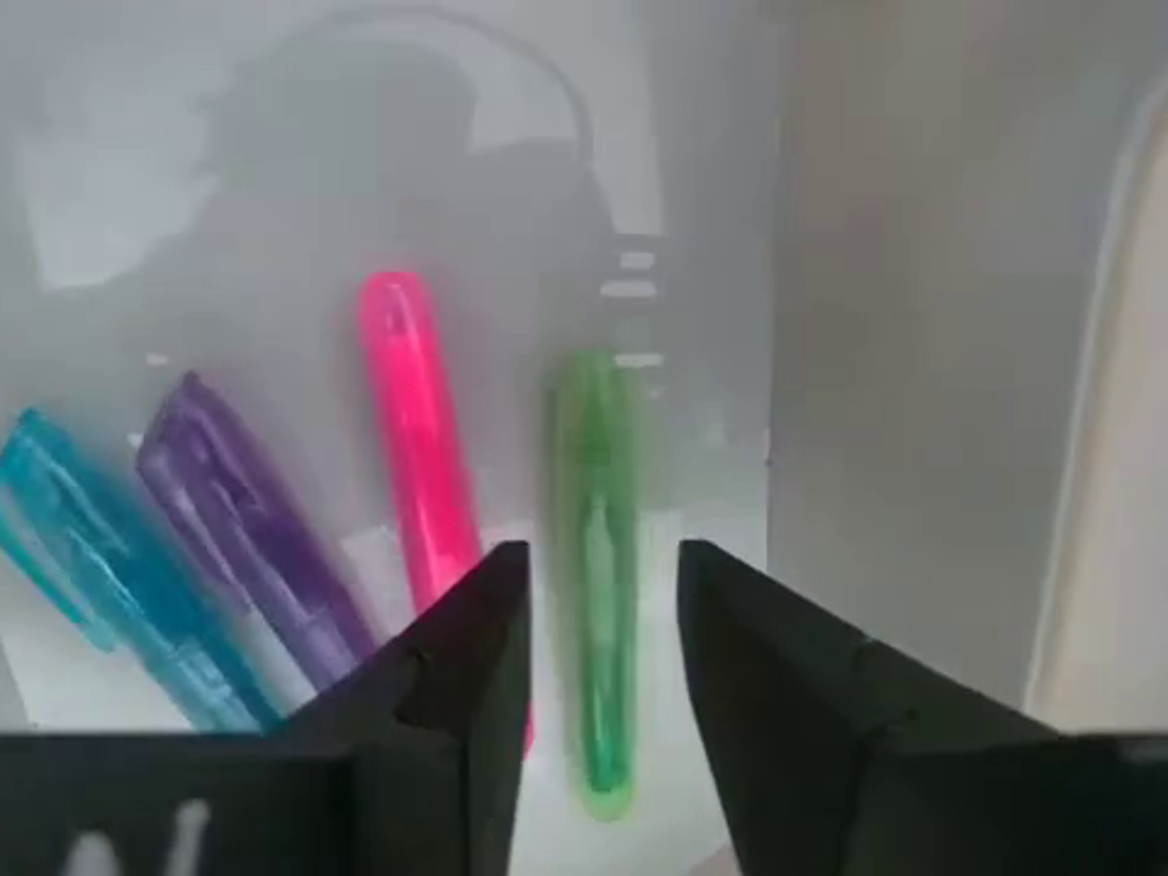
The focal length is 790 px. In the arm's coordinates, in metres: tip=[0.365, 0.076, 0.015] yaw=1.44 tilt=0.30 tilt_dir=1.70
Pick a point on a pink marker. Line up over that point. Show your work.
Pink marker: at (439, 526)
Spot straight below the gripper: (567, 532)
Error right in the image: about -0.021 m
Error up in the image: about 0.003 m
Image right, in the arm's axes = (cos(yaw), sin(yaw)) = (cos(1.44), sin(1.44)) = (0.130, 0.991)
Image up, in the arm's axes = (-sin(yaw), cos(yaw)) = (-0.991, 0.130)
Move = error right * image right + error up * image up = -0.021 * (0.130, 0.991) + 0.003 * (-0.991, 0.130) = (-0.006, -0.020) m
Goal = tip + move = (0.365, 0.076) + (-0.006, -0.020) = (0.359, 0.056) m
Length of the move = sqrt((-0.006)^2 + (-0.020)^2) = 0.021 m
Lined up before moving (within 0.02 m)? 0.021 >= 0.02, so no
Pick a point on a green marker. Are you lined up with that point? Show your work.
Green marker: at (594, 402)
Spot straight below the gripper: (567, 532)
Error right in the image: about 0.004 m
Error up in the image: about 0.022 m
Image right, in the arm's axes = (cos(yaw), sin(yaw)) = (cos(1.44), sin(1.44)) = (0.130, 0.991)
Image up, in the arm's axes = (-sin(yaw), cos(yaw)) = (-0.991, 0.130)
Move = error right * image right + error up * image up = 0.004 * (0.130, 0.991) + 0.022 * (-0.991, 0.130) = (-0.021, 0.007) m
Goal = tip + move = (0.365, 0.076) + (-0.021, 0.007) = (0.344, 0.083) m
Length of the move = sqrt((-0.021)^2 + 0.007^2) = 0.022 m
Lined up (within 0.02 m)? 0.022 >= 0.02, so no
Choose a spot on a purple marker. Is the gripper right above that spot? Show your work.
Purple marker: at (217, 487)
Spot straight below the gripper: (567, 532)
Error right in the image: about -0.051 m
Error up in the image: about 0.013 m
Image right, in the arm's axes = (cos(yaw), sin(yaw)) = (cos(1.44), sin(1.44)) = (0.130, 0.991)
Image up, in the arm's axes = (-sin(yaw), cos(yaw)) = (-0.991, 0.130)
Move = error right * image right + error up * image up = -0.051 * (0.130, 0.991) + 0.013 * (-0.991, 0.130) = (-0.020, -0.049) m
Goal = tip + move = (0.365, 0.076) + (-0.020, -0.049) = (0.345, 0.027) m
Length of the move = sqrt((-0.020)^2 + (-0.049)^2) = 0.053 m
Lined up (within 0.02 m)? 0.053 >= 0.02, so no
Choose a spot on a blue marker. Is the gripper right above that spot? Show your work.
Blue marker: at (59, 519)
Spot straight below the gripper: (567, 532)
Error right in the image: about -0.072 m
Error up in the image: about 0.011 m
Image right, in the arm's axes = (cos(yaw), sin(yaw)) = (cos(1.44), sin(1.44)) = (0.130, 0.991)
Image up, in the arm's axes = (-sin(yaw), cos(yaw)) = (-0.991, 0.130)
Move = error right * image right + error up * image up = -0.072 * (0.130, 0.991) + 0.011 * (-0.991, 0.130) = (-0.020, -0.070) m
Goal = tip + move = (0.365, 0.076) + (-0.020, -0.070) = (0.345, 0.006) m
Length of the move = sqrt((-0.020)^2 + (-0.070)^2) = 0.073 m
Lined up (within 0.02 m)? 0.073 >= 0.02, so no
